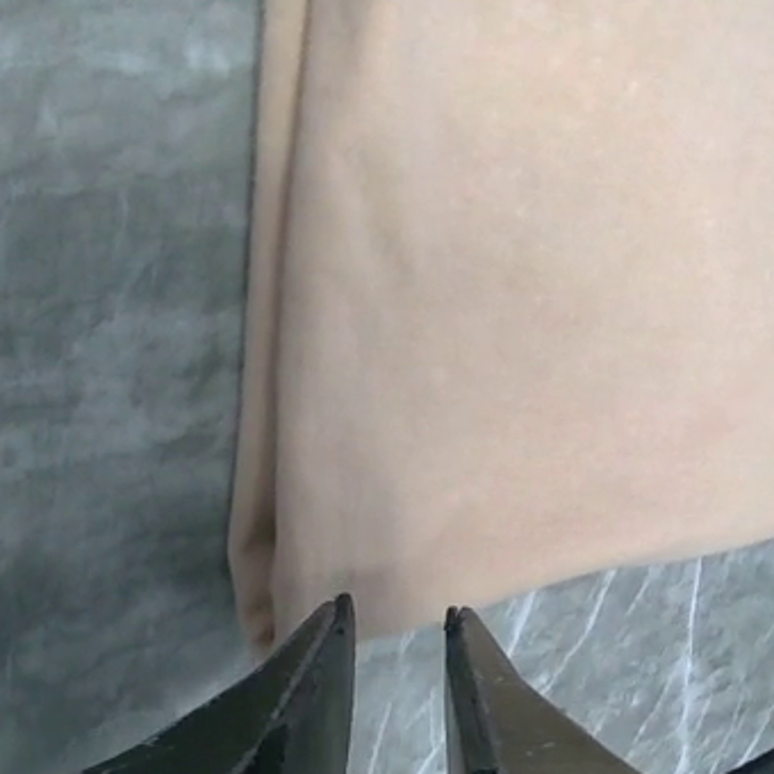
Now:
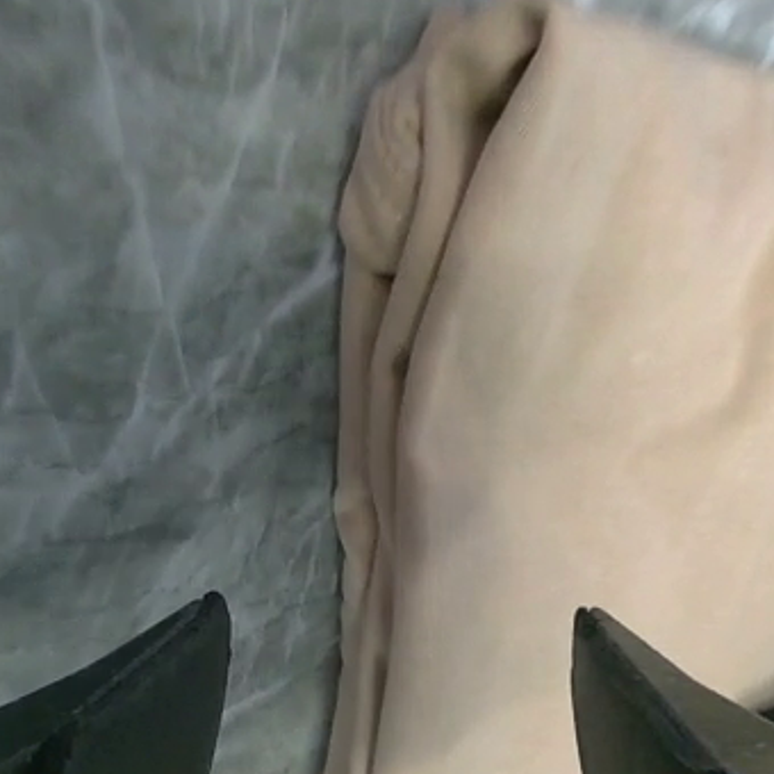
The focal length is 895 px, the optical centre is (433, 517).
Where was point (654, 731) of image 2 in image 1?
on the gripper
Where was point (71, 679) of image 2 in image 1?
on the gripper
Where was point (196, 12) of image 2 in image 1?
out of view
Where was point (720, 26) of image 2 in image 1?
out of view
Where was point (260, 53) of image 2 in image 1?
out of view
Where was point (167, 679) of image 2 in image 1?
on the gripper
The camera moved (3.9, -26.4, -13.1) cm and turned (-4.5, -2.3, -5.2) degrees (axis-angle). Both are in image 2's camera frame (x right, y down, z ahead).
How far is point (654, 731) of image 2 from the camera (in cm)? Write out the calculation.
Same point in image 1: it moves with the camera, so can't triangulate
Depth by eye ~ 9.5 cm
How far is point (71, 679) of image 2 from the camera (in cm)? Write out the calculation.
Same point in image 1: it moves with the camera, so can't triangulate
Depth by eye ~ 10.5 cm
